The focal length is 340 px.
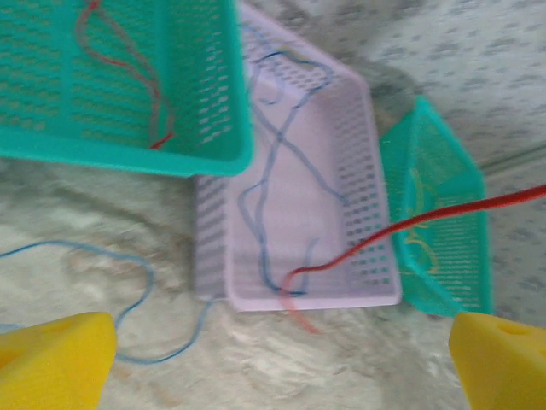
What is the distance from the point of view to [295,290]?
0.420 metres

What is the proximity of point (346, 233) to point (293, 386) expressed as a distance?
210 mm

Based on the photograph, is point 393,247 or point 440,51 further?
point 440,51

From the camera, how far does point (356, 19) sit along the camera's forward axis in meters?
0.526

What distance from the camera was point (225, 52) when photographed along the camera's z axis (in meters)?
0.322

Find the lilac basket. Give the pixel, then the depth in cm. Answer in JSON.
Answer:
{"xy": [358, 171], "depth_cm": 47.6}

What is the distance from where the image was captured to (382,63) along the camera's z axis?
603 mm

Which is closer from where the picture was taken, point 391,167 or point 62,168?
point 62,168

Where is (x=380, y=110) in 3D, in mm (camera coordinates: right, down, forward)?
(218, -201, 706)

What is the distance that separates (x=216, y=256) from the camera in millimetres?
289

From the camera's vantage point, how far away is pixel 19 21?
11.65 inches

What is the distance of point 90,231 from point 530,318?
876mm

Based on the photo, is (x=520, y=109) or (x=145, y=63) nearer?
(x=145, y=63)

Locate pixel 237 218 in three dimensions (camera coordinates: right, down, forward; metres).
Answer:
(-0.046, 0.015, 0.392)

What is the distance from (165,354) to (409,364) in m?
0.405

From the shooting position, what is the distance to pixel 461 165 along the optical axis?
2.231 ft

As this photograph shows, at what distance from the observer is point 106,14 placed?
35.2cm

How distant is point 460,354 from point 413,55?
610mm
